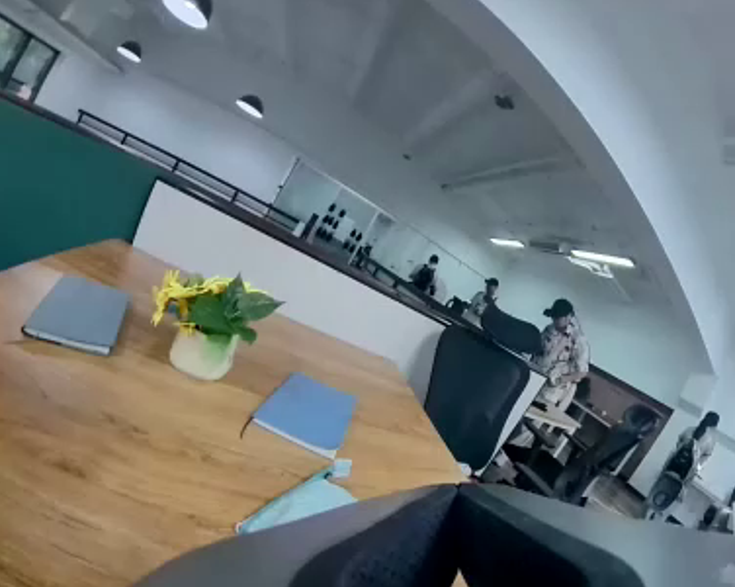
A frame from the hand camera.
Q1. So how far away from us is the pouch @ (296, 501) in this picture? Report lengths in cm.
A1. 30.0 cm.

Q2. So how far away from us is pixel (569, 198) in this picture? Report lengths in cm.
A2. 358.6 cm.

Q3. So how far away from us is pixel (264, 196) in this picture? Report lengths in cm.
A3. 531.3 cm.

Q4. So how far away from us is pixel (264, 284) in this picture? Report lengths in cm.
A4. 95.5 cm.

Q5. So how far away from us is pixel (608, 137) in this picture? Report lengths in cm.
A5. 111.9 cm.

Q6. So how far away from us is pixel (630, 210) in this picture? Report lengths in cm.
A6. 135.2 cm.

